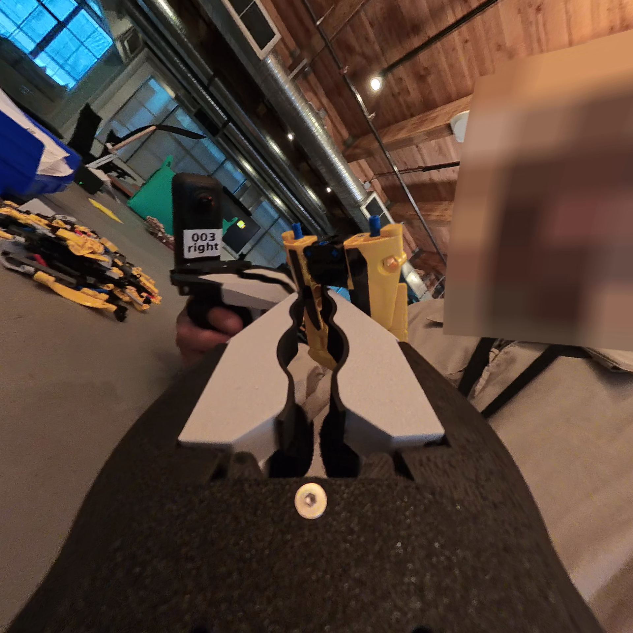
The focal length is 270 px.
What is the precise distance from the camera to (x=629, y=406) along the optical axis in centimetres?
22.0

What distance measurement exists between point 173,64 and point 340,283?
6.464 m

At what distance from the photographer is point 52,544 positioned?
0.401 ft

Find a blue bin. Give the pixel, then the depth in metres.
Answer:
(20, 154), 0.354 metres

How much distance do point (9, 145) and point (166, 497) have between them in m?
0.542

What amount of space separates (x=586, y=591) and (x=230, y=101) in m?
5.736

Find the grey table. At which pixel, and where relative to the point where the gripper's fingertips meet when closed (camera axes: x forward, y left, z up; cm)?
[68,376], offset (5.2, 19.1, -6.1)

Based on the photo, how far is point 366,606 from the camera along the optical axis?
0.038 metres

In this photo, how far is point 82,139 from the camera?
2283mm

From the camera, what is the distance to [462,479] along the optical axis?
5.7 centimetres

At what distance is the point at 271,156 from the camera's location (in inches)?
191.06

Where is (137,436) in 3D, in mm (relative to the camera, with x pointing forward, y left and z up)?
(64, 43, -29)

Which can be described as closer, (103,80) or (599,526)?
(599,526)

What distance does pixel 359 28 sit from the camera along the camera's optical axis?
2710mm

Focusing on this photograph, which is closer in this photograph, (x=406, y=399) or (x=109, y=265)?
(x=406, y=399)

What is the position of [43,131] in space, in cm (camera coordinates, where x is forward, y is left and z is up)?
(48.7, 50.2, 33.9)

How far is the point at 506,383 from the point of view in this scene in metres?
0.285

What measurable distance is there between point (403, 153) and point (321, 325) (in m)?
4.256

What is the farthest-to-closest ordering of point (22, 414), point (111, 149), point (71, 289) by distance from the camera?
point (111, 149) → point (71, 289) → point (22, 414)
